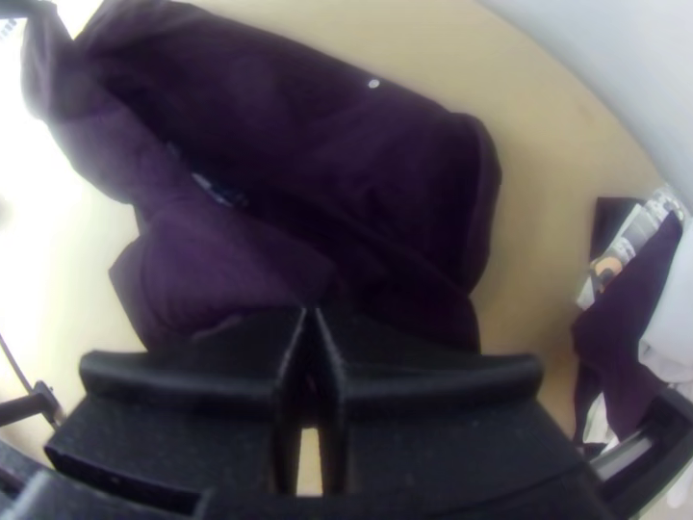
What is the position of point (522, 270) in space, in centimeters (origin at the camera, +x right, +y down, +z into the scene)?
(16.4, 1.3, 27.9)

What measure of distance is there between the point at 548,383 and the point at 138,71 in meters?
0.527

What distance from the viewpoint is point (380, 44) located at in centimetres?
28.5

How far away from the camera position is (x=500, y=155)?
0.282 m

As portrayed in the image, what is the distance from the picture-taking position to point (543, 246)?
0.917 ft

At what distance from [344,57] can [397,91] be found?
0.245 ft

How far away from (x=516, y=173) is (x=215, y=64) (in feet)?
1.024

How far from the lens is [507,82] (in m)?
0.285

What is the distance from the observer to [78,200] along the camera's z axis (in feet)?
0.907

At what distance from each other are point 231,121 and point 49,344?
348 millimetres

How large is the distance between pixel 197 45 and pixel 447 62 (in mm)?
259

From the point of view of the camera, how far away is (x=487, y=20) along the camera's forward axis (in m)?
0.288

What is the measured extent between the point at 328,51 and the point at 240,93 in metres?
0.102

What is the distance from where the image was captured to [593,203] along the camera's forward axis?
0.281 m

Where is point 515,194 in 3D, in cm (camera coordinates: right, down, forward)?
(16.2, -5.8, 28.1)

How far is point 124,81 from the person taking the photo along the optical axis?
0.793 ft

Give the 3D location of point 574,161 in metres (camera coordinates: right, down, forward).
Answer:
(0.249, -0.095, 0.283)

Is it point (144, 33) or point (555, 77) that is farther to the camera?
point (555, 77)

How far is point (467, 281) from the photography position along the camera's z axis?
0.819 feet
